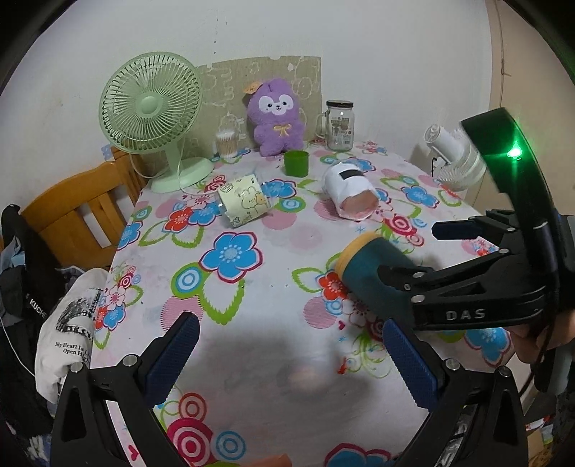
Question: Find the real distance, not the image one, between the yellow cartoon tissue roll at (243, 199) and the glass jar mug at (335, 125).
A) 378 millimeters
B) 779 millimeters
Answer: A

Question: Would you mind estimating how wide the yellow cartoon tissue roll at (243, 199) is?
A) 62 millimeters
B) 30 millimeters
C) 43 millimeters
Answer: A

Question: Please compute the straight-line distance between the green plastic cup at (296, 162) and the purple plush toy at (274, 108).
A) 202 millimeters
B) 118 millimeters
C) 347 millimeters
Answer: A

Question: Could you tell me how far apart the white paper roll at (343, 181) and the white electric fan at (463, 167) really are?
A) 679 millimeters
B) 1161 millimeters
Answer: A

